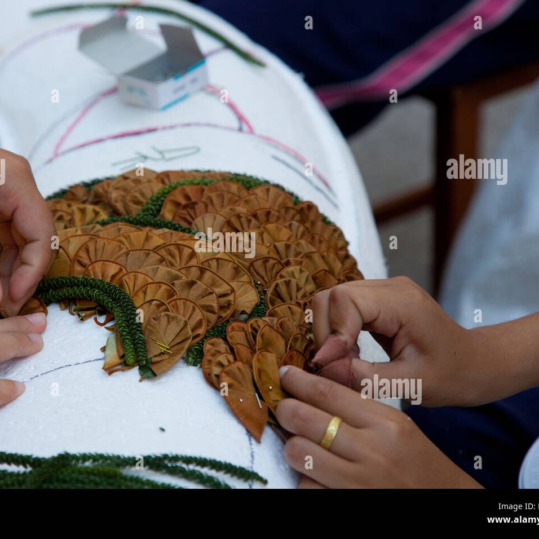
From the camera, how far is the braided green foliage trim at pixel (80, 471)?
approximately 54.7 centimetres
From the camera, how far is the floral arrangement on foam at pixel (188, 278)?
approximately 63.0 centimetres
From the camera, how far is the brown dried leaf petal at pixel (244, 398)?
approximately 58.4 centimetres
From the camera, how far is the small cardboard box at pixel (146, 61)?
approximately 84.4 centimetres
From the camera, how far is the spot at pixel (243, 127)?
approximately 81.7 centimetres
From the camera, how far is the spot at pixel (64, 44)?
approximately 89.1 centimetres
